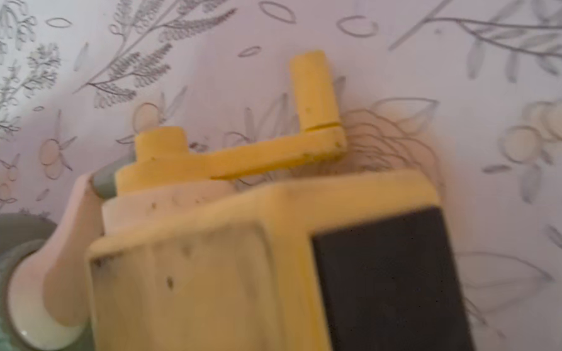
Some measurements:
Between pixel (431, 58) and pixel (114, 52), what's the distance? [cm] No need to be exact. 11 cm
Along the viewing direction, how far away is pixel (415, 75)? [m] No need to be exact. 0.12 m
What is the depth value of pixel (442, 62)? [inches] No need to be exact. 4 in
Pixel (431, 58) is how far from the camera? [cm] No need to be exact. 11 cm
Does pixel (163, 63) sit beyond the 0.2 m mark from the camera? no
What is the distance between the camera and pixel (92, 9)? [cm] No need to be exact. 16 cm
